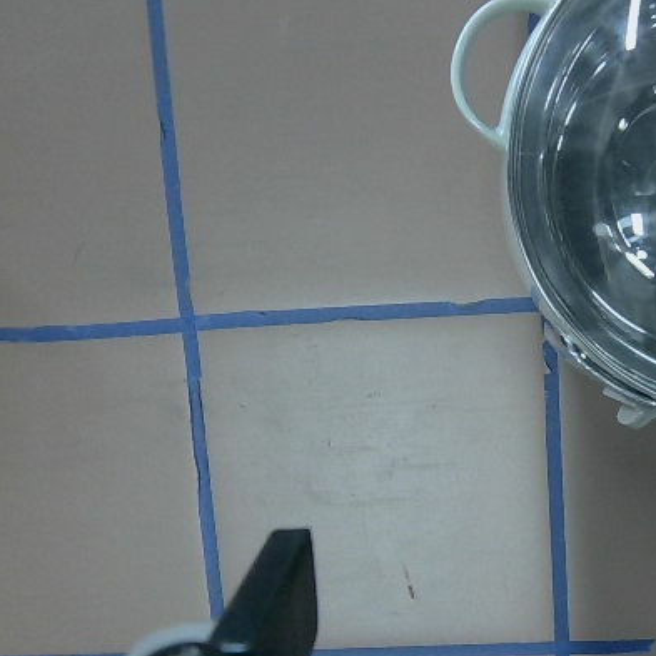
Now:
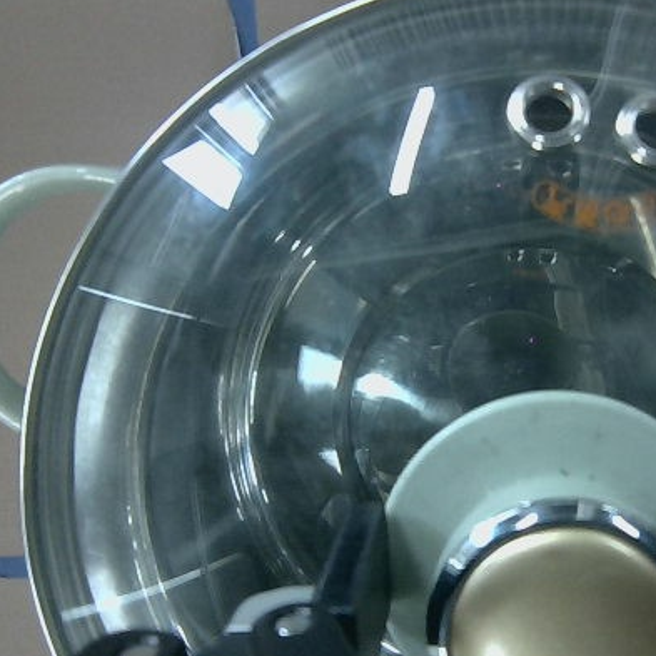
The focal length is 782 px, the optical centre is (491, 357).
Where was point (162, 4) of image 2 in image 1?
out of view
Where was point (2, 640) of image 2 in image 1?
[356, 363]
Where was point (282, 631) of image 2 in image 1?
on the gripper
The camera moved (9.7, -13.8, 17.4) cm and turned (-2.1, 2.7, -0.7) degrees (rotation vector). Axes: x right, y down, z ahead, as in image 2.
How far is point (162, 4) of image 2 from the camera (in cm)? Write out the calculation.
Match in image 1: out of view, so can't triangulate
Depth by eye ≈ 28.9 cm
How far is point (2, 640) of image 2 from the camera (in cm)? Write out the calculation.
Match in image 1: (356, 363)
Lens distortion: small
Without the rotation = (356, 363) rotated by (2.1, -2.7, 0.7) degrees = (318, 332)
Parallax in x = 318 - 2 = 316 px
Pixels from centre = 318 - 491 = -173 px
Depth = (focal length × move right - pixels from centre × move ahead) / parallax = (782 × 9.7 - (-173) × 17.4) / 316 = (7585.4 - (-3010.2)) / 316 = 10595.6 / 316 = 33.5 cm
